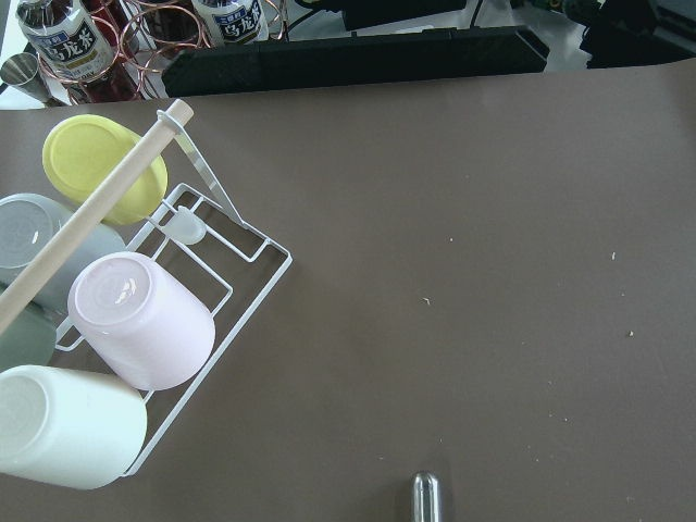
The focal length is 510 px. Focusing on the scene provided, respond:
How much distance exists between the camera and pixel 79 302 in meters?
0.293

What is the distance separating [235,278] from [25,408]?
8.40 inches

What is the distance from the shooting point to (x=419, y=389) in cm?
43.1

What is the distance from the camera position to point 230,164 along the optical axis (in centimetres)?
50.4

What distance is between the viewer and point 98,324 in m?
0.288

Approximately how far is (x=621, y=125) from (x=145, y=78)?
1.724ft

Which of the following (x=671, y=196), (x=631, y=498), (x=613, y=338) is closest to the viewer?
(x=631, y=498)

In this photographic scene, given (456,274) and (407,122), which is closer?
(456,274)

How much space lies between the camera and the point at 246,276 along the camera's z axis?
1.530 feet

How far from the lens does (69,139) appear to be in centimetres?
32.5

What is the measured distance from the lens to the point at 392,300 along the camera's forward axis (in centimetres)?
45.6

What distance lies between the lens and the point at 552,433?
0.417 meters

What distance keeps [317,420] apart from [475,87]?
365mm

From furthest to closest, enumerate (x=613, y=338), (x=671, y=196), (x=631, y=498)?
(x=671, y=196), (x=613, y=338), (x=631, y=498)

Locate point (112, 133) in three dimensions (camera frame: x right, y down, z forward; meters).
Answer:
(-0.154, -0.085, 0.329)

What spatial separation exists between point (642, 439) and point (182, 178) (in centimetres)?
47.3

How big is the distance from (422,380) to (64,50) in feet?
1.507

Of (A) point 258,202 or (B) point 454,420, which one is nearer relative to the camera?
(B) point 454,420

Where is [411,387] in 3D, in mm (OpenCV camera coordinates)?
(54, 106, 432)

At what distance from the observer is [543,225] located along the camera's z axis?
47.4cm

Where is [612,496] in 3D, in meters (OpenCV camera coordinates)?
(0.211, 0.185, 0.401)

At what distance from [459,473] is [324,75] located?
394mm

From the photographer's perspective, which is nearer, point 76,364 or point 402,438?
point 402,438
